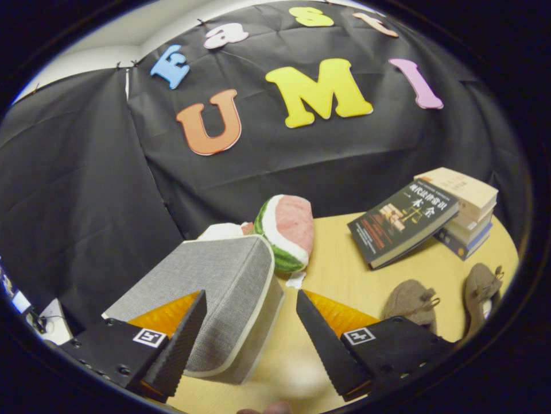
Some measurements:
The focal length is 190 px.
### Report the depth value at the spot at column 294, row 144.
~69.0 cm

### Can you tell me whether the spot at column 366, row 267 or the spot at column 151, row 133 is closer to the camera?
the spot at column 366, row 267

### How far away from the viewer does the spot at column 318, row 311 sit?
~10.4 cm

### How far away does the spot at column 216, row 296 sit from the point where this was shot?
~18.2 cm

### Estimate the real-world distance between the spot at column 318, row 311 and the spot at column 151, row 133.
~110.1 cm

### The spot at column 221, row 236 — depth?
~49.8 cm

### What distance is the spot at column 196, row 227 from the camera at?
~96.0 cm

